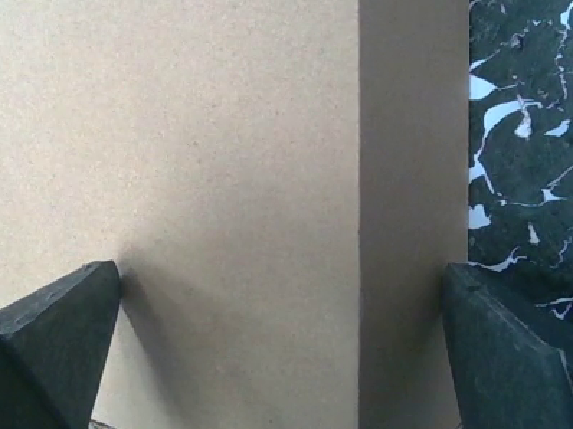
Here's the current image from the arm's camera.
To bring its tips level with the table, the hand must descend 43 millimeters.
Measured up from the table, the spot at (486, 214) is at 0 millimeters.
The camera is 160 millimeters above the table.
